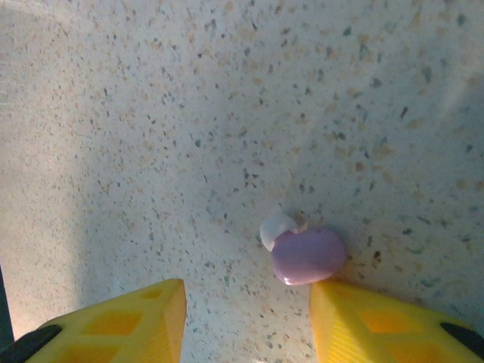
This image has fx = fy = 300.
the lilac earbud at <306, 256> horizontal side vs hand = Right
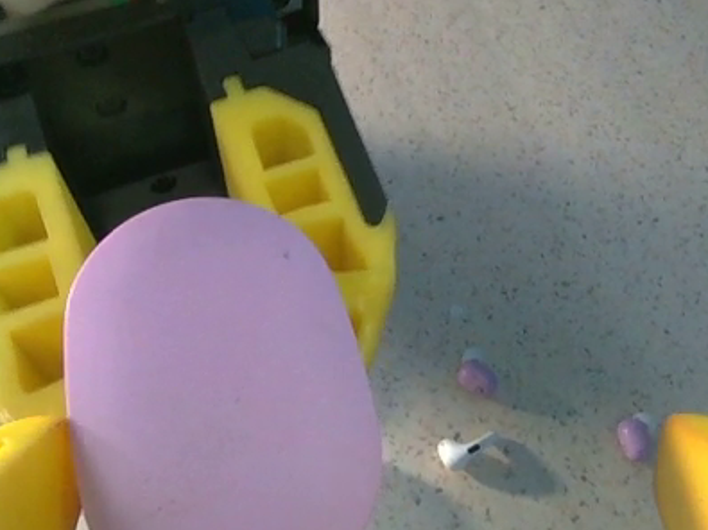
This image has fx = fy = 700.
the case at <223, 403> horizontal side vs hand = Left
